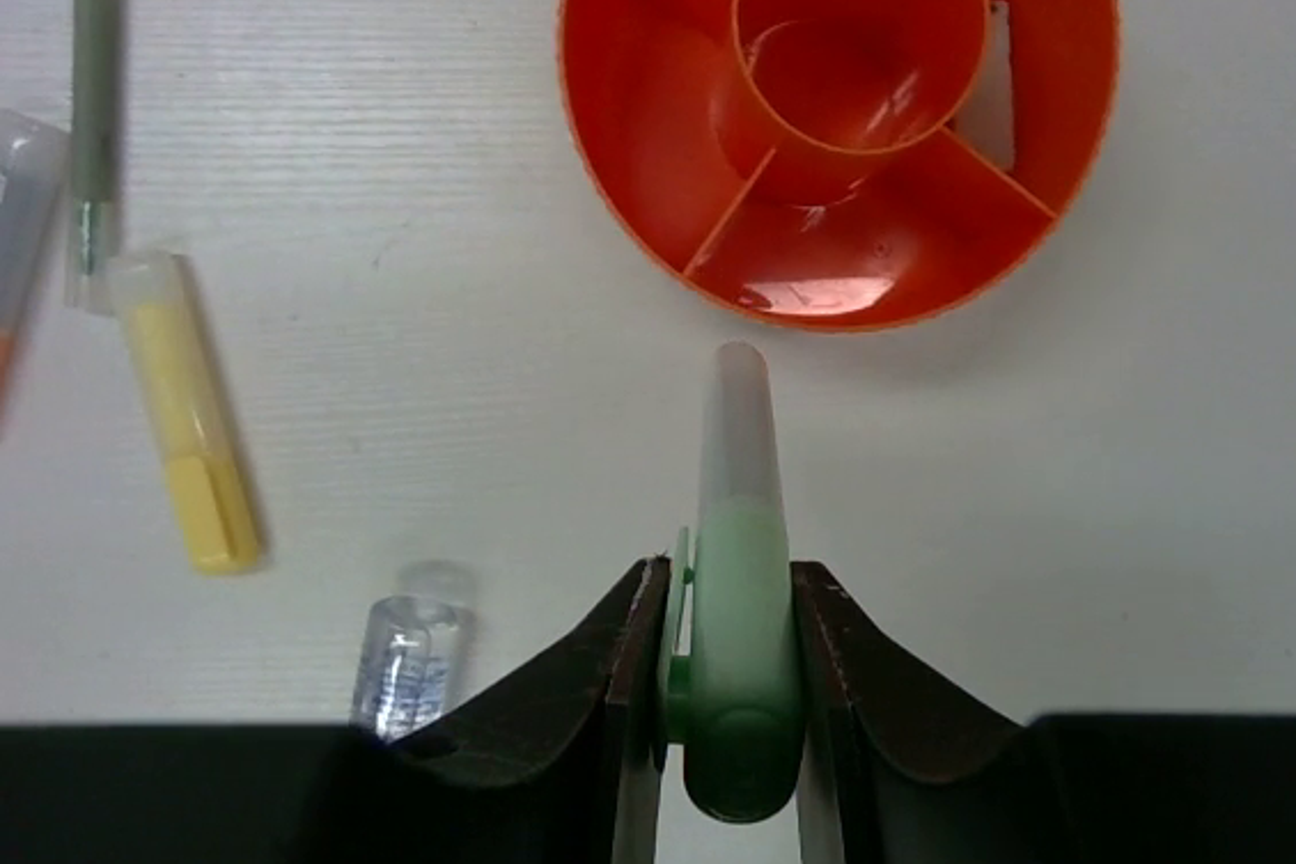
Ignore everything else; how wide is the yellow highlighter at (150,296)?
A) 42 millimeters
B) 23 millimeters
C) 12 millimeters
B

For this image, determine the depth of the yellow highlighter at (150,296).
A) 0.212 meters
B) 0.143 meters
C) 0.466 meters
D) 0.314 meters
D

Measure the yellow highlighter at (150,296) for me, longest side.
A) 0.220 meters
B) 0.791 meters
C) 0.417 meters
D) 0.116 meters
D

